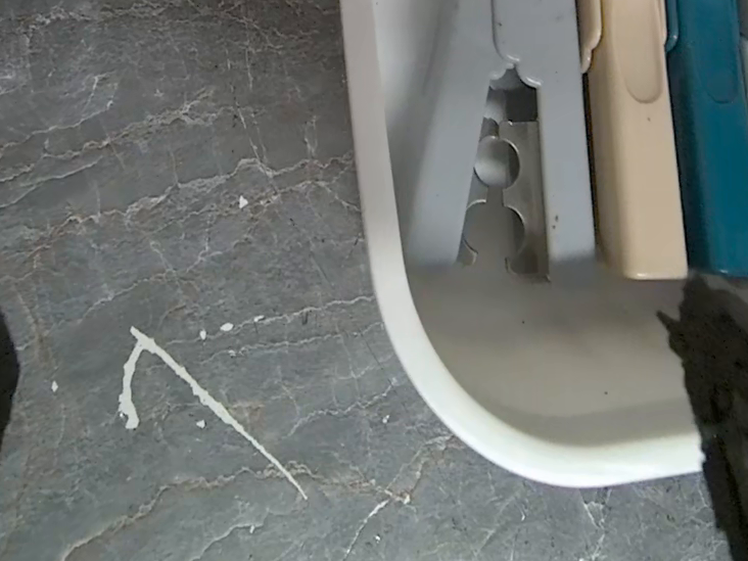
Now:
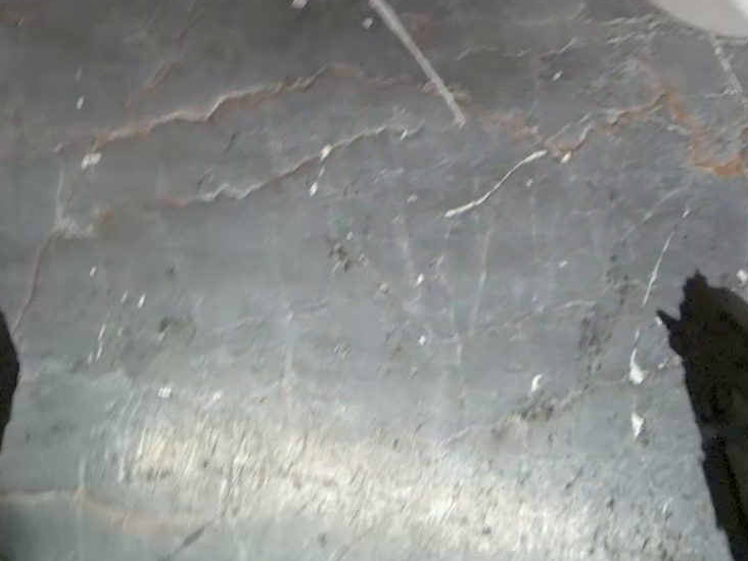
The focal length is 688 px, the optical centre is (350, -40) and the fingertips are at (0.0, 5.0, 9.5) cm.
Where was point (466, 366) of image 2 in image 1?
out of view
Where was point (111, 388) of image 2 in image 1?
out of view
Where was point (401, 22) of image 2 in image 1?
[232, 414]
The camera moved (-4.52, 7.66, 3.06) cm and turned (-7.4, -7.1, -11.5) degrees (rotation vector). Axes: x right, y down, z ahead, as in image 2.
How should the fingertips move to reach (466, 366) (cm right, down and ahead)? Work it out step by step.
Same point in image 1: out of view, so can't triangulate
Estimated depth ≈ 18.6 cm
Right of the camera ≈ 3.1 cm
Down from the camera ≈ 10.3 cm
From the fingertips = (right, down, depth) - fingertips = (3.1, 10.3, 18.6) - (0.0, 5.0, 9.5) = (3.1, 5.3, 9.1) cm
Between the fingers? no
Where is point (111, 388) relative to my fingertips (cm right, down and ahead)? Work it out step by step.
Same point in image 1: out of view, so can't triangulate
Estimated depth ≈ 17.8 cm
Right of the camera ≈ -6.2 cm
Down from the camera ≈ 10.4 cm
From the fingertips = (right, down, depth) - fingertips = (-6.2, 10.4, 17.8) - (0.0, 5.0, 9.5) = (-6.2, 5.4, 8.3) cm
Between the fingers? no
